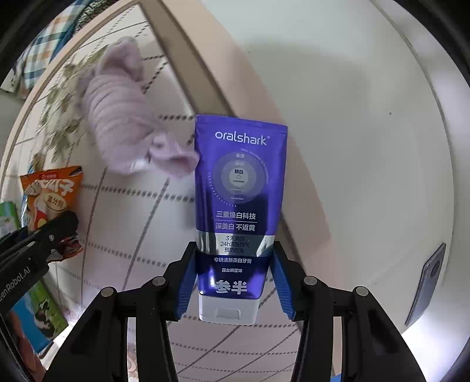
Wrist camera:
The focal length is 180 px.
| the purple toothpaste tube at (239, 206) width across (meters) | 0.044 |
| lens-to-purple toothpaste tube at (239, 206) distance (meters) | 0.092 |
